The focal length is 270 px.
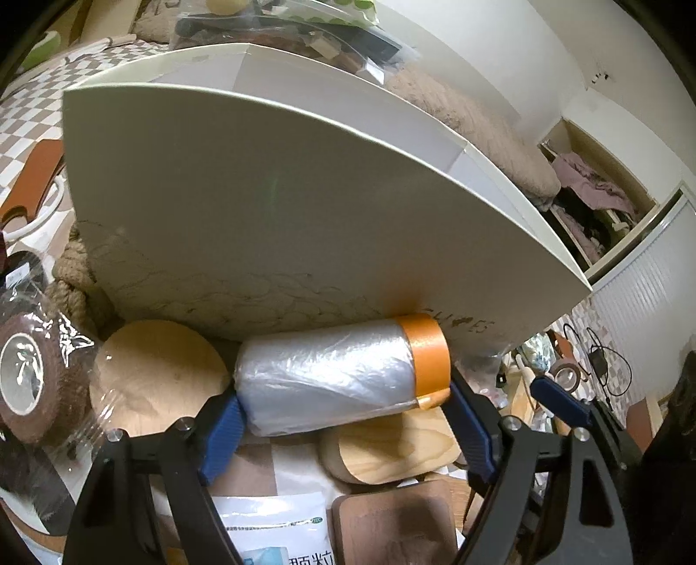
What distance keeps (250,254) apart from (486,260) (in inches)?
3.54

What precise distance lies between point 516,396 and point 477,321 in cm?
11.0

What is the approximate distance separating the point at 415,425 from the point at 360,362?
6.6 centimetres

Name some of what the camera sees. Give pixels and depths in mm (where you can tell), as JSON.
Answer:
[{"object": "orange tape band", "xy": [428, 358]}, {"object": "white shoe box", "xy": [269, 196], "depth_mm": 66}]

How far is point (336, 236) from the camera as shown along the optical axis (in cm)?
8.1

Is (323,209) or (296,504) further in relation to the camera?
(296,504)

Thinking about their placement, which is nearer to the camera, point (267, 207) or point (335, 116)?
point (267, 207)

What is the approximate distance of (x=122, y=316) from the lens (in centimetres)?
10.1

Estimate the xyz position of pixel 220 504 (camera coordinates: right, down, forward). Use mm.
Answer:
(-54, 90, 80)

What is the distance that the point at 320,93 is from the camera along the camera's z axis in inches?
9.13

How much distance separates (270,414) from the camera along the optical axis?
0.09m

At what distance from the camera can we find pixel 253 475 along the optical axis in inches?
3.83

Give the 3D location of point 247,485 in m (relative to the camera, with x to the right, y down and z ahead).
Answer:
(-0.044, 0.085, 0.093)

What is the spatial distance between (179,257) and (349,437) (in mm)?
103

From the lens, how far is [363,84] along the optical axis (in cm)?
22.8

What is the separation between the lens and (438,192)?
0.231 feet

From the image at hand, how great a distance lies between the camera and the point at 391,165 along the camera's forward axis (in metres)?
0.06

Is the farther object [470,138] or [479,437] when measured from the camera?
[470,138]
